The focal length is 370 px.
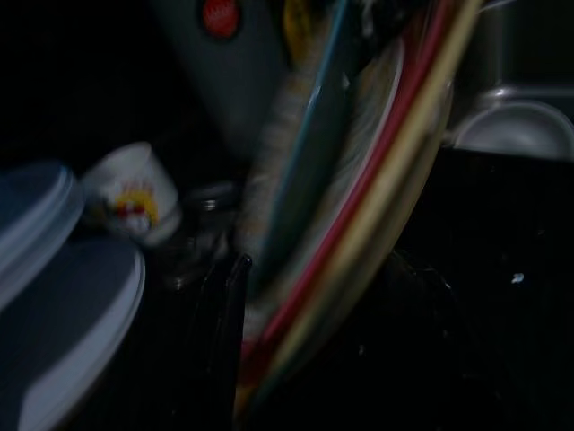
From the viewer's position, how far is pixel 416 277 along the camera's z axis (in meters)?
0.085

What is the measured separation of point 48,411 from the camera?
0.232m

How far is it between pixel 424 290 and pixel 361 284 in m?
0.015

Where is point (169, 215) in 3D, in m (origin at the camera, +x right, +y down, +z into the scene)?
(-0.120, 0.002, 0.364)

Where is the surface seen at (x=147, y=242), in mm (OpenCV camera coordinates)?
(-140, 29, 360)

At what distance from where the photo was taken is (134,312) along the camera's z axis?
285 mm

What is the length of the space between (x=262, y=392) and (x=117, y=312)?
24.1cm

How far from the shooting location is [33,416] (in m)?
0.231

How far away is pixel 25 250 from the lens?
207 mm

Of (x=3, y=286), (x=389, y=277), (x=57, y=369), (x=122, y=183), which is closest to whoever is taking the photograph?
(x=389, y=277)

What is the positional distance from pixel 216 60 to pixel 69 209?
0.208 metres

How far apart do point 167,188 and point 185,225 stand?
1.67 inches

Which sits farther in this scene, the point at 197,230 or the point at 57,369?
the point at 197,230

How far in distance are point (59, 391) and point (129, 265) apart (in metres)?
0.111

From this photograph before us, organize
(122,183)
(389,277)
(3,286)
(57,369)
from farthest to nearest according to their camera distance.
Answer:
(122,183) > (57,369) > (3,286) > (389,277)

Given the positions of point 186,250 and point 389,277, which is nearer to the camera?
point 389,277

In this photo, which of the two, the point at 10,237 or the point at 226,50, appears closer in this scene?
the point at 10,237

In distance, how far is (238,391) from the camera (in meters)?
0.081

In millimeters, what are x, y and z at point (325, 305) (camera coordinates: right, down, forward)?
(9, 22, 88)

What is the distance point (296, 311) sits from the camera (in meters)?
0.088

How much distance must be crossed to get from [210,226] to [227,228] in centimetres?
2.2

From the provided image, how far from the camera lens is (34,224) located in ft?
0.710

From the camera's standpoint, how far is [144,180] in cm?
34.0
